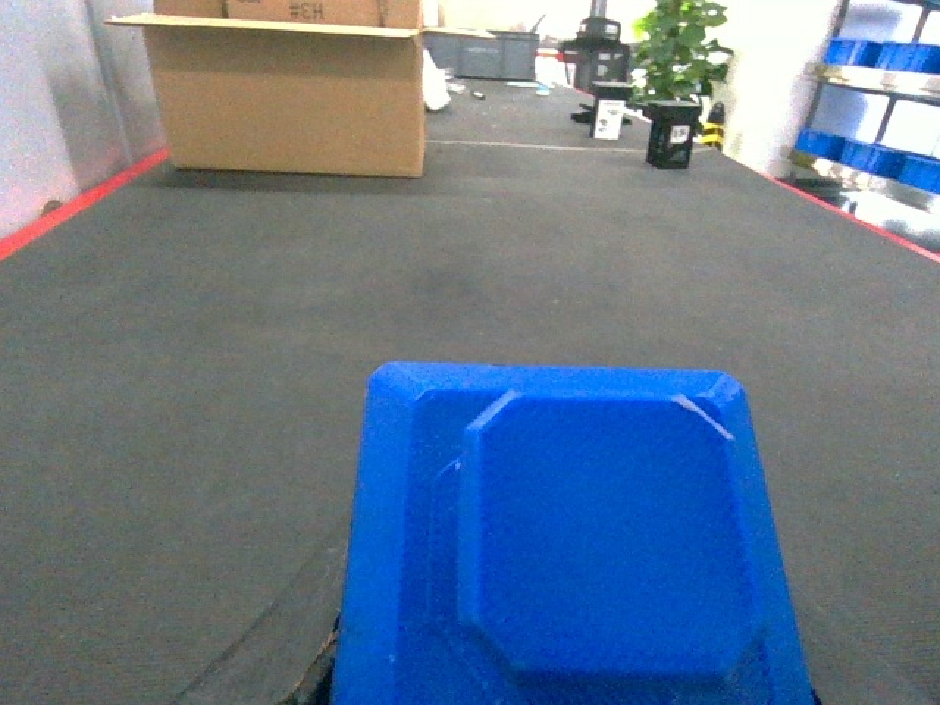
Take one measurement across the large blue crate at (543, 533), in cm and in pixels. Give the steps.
Physical span ≈ 4.7 cm
Endpoints: (351, 533), (774, 533)
Span in pixels = 774 - 351 = 423 px
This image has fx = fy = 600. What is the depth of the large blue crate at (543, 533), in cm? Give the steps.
Distance from the camera = focal length × physical span / span in pixels = 600 × 4.7 / 423 = 6.7 cm
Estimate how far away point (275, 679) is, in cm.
6.0
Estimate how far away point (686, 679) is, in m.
0.060
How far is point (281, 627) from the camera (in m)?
0.065
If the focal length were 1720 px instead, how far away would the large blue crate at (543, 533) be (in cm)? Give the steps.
Distance from the camera = focal length × physical span / span in pixels = 1720 × 4.7 / 423 = 19.1 cm
